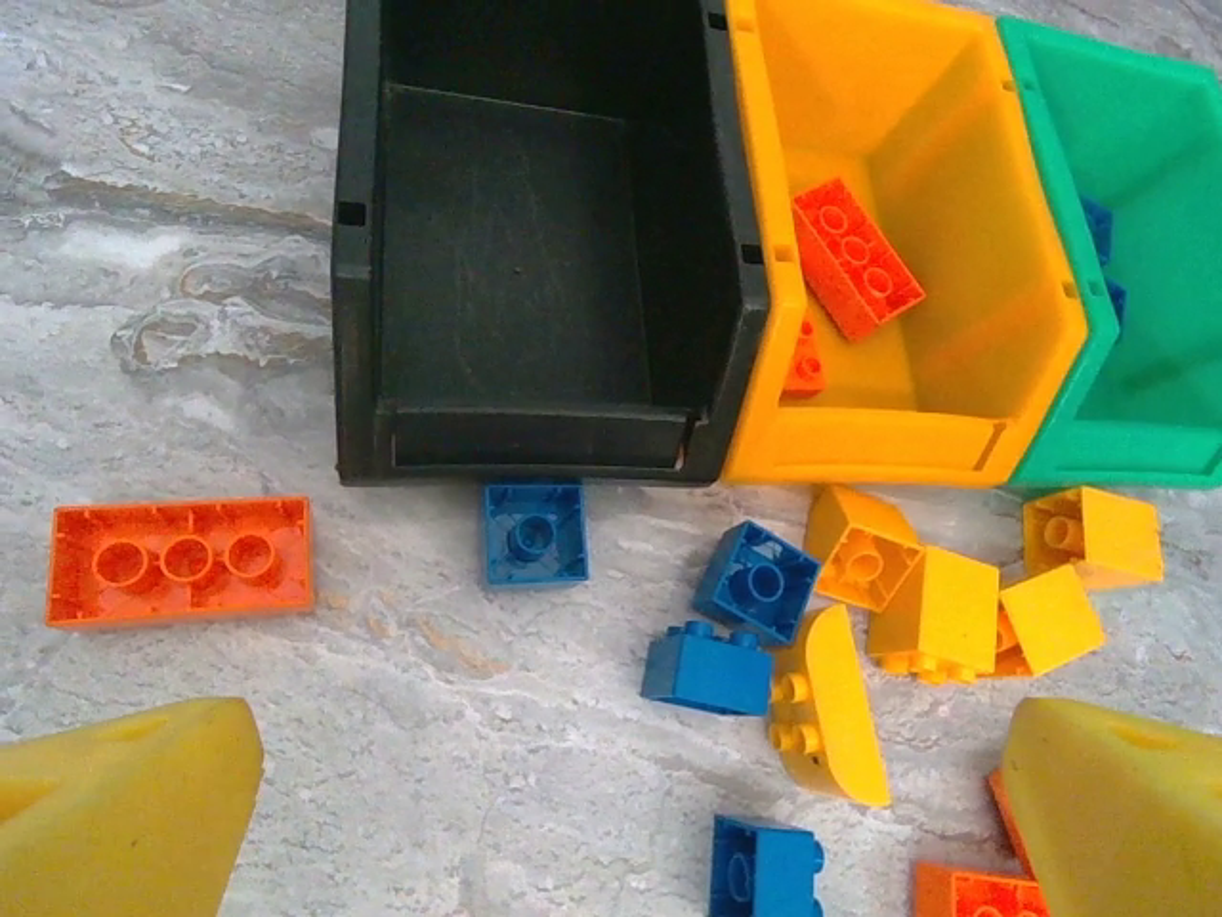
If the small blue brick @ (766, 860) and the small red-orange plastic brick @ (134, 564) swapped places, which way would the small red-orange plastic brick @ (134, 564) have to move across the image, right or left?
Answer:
right
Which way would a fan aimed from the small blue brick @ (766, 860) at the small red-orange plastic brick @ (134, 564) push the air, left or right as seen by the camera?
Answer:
left
